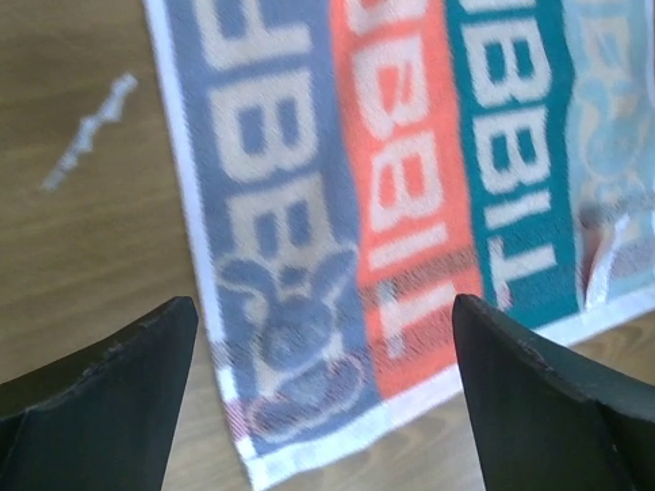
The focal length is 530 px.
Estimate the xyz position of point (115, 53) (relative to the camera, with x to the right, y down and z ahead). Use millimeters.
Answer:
(-71, -64, 175)

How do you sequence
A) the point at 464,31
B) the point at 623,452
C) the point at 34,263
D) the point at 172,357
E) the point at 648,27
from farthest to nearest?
the point at 648,27 → the point at 464,31 → the point at 34,263 → the point at 172,357 → the point at 623,452

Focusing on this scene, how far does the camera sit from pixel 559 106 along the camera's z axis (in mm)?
246

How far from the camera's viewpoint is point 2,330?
174 millimetres

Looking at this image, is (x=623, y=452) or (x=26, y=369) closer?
(x=623, y=452)

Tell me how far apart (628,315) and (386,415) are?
0.507 ft

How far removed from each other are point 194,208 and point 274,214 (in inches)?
1.19

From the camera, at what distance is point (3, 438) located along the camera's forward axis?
0.062 metres

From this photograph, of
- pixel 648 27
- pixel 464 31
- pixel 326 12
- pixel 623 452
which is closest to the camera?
pixel 623 452

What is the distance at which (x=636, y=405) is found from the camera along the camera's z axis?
72mm

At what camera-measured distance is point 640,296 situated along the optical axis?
29.2 centimetres

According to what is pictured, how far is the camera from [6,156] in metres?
0.167

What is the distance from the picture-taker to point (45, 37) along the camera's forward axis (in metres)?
0.166

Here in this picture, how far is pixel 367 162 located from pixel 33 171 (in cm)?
12.1

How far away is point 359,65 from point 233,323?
0.112m

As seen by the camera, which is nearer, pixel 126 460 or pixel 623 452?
pixel 623 452

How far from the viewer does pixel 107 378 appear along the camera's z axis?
9.2cm

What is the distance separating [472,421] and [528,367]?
0.043 m

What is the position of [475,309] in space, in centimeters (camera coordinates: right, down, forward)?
(3.6, 1.5, 13.0)

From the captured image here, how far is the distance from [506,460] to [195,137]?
0.143m

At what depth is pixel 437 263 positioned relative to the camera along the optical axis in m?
0.234

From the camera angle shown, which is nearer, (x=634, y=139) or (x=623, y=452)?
(x=623, y=452)

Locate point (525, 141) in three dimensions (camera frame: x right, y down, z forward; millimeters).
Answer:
(91, -48, 242)
